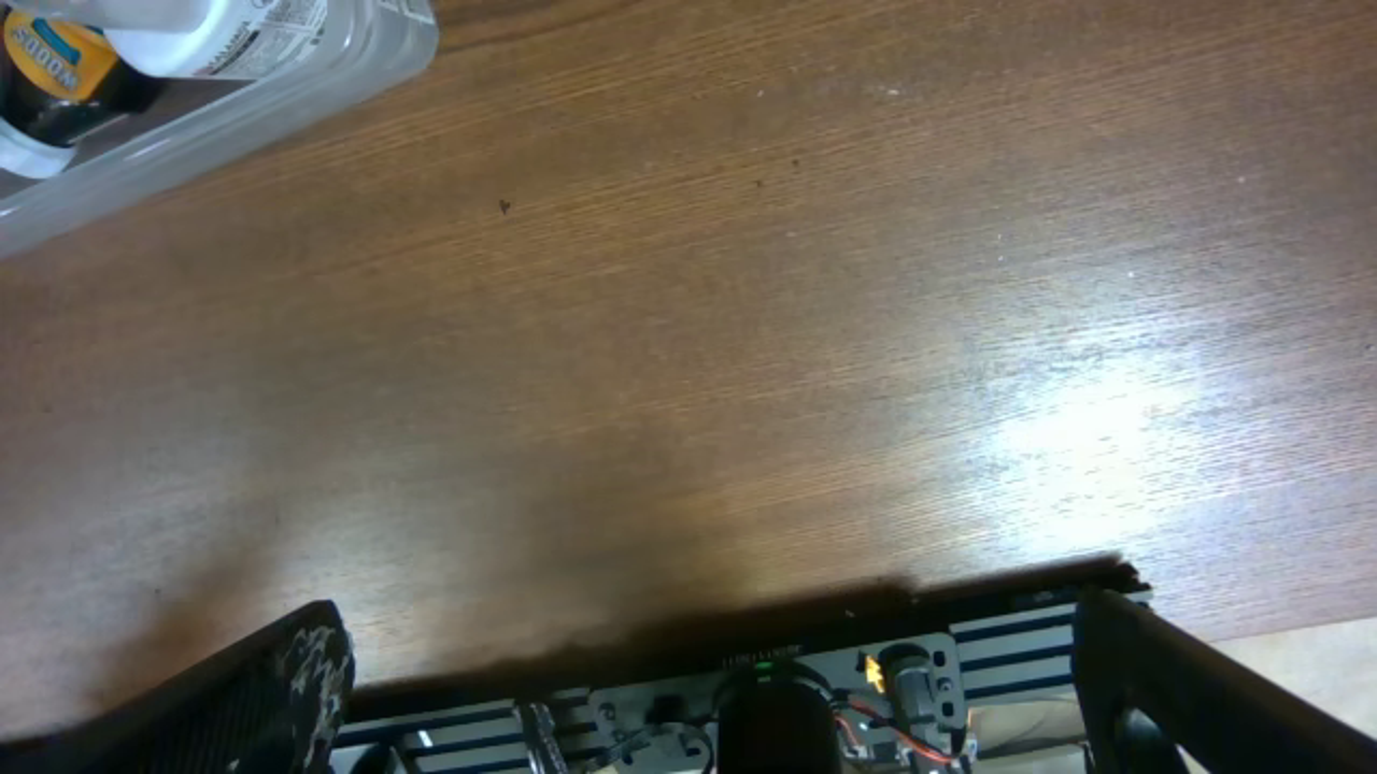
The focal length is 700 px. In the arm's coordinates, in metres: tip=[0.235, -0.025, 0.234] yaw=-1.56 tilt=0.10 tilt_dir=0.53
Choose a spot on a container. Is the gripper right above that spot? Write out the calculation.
Container: at (379, 35)
Where the gripper would land: (711, 283)
Error right in the image ≈ -0.115 m
Error up in the image ≈ 0.097 m
Image right, in the arm's axes = (cos(yaw), sin(yaw)) = (cos(-1.56), sin(-1.56)) = (0.011, -1.000)
Image up, in the arm's axes = (-sin(yaw), cos(yaw)) = (1.000, 0.011)
Move = error right × image right + error up × image up = -0.115 × (0.011, -1.000) + 0.097 × (1.000, 0.011) = (0.096, 0.116) m
New position = tip + move = (0.235, -0.025) + (0.096, 0.116) = (0.331, 0.091) m
Distance to move = √(0.096² + 0.116²) = 0.151 m
Lined up (within 0.02 m)? 0.151 ≥ 0.02, so no
